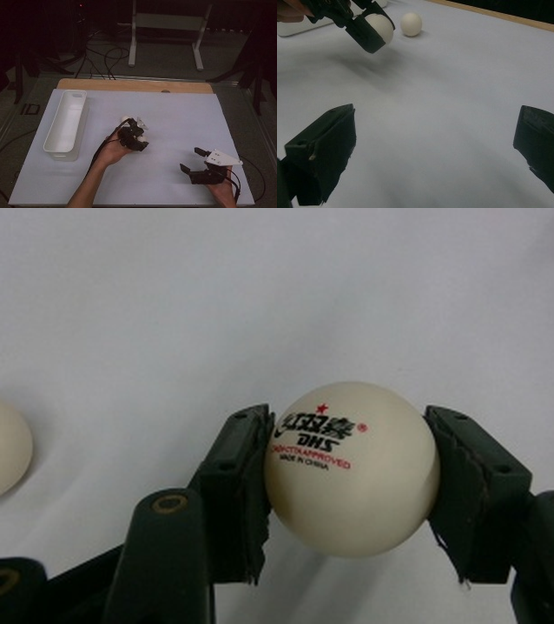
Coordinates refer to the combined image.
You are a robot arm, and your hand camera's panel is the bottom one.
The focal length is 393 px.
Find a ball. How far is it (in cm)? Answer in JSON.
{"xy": [349, 469], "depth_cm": 6.7}
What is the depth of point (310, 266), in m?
0.18
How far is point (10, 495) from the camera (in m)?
0.15
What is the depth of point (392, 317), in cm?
17.4
